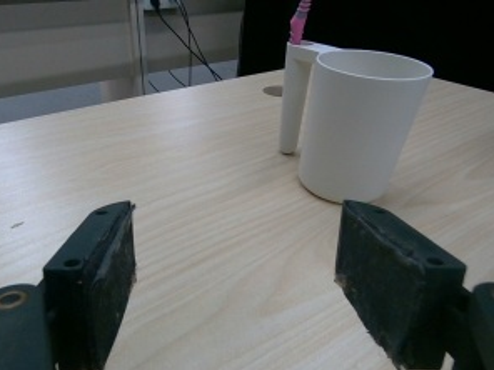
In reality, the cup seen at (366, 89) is 7.5 centimeters wide.
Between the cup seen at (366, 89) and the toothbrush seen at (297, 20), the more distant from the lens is the toothbrush.
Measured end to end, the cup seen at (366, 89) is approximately 11.8 centimeters.
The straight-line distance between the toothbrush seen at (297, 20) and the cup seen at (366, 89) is 9.8 centimeters.
